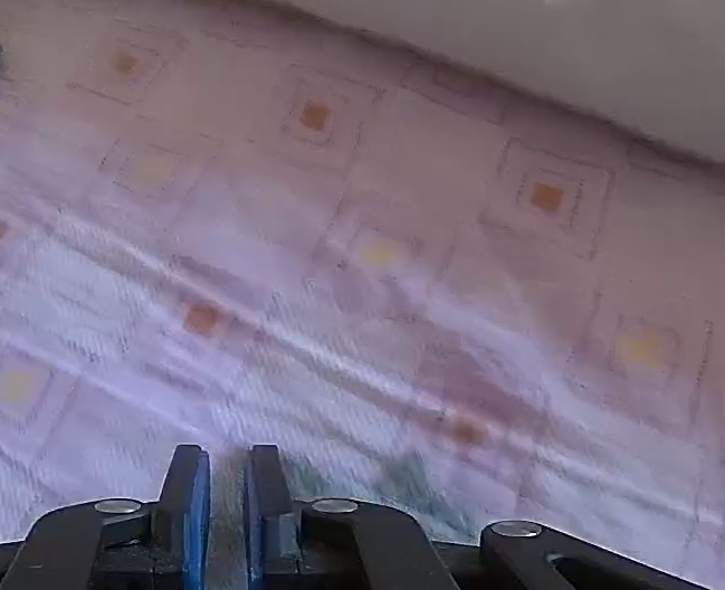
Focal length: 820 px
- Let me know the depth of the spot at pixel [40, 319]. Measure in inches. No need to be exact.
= 9
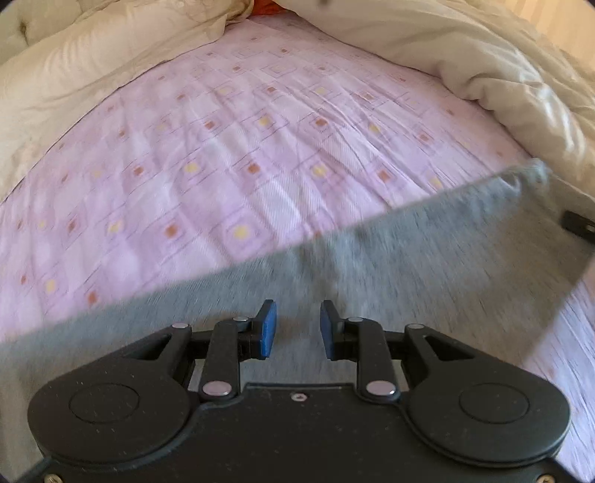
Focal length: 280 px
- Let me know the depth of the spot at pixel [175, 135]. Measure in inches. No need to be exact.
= 10
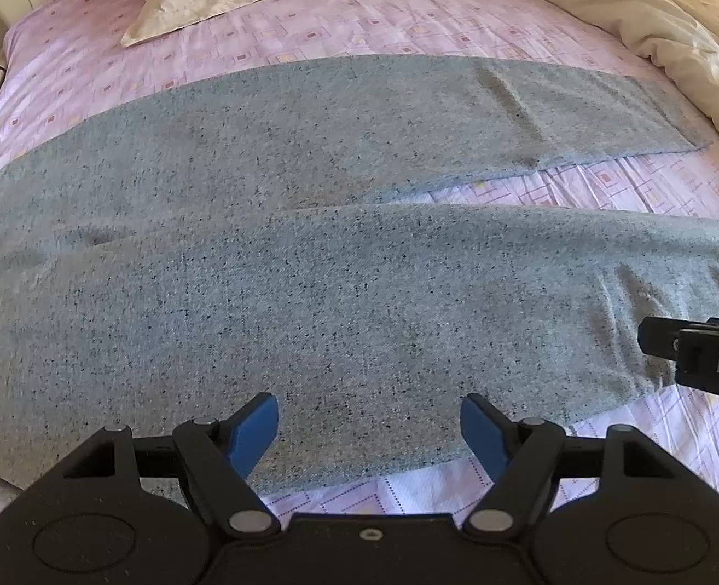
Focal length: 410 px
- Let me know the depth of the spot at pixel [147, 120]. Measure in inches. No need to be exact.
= 13
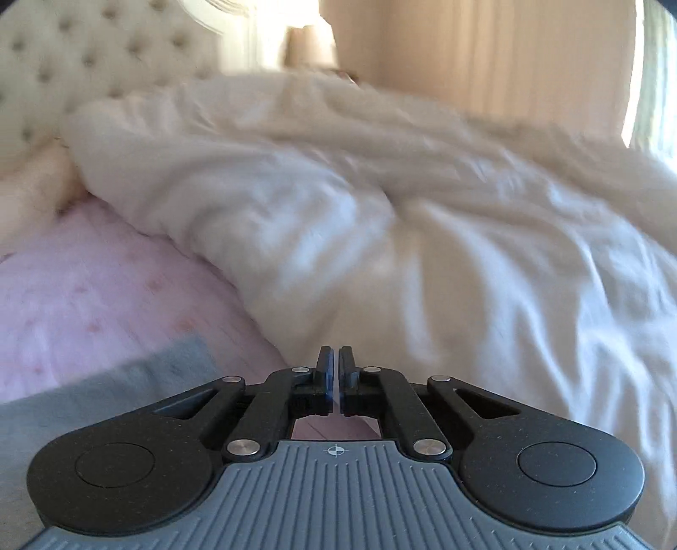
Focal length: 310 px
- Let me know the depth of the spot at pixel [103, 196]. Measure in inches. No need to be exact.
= 15
